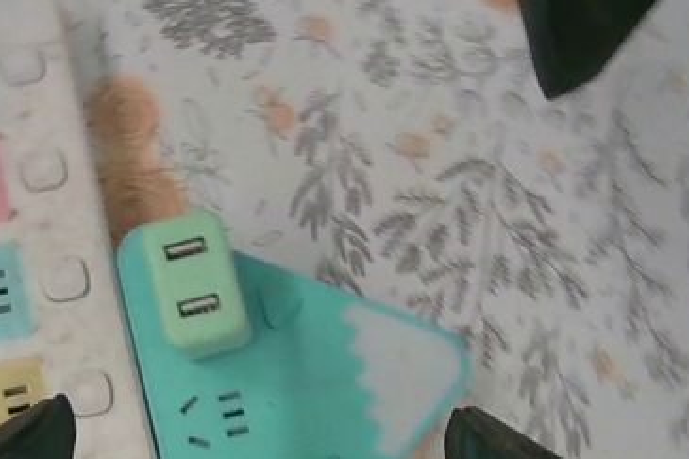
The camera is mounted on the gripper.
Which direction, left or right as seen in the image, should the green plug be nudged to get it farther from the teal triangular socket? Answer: Left
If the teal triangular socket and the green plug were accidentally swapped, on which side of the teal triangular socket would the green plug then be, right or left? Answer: Right
